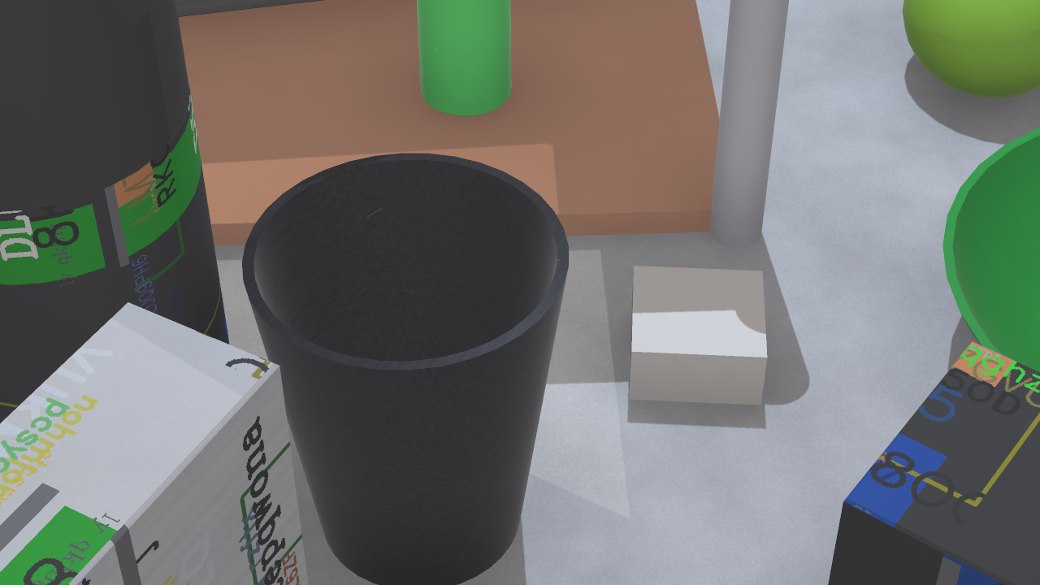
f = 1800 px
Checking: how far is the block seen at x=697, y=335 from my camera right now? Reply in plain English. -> The depth is 55.0cm.
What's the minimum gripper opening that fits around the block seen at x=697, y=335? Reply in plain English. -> It's about 4.1cm across.
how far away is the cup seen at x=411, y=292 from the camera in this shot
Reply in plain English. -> Around 51.1cm.
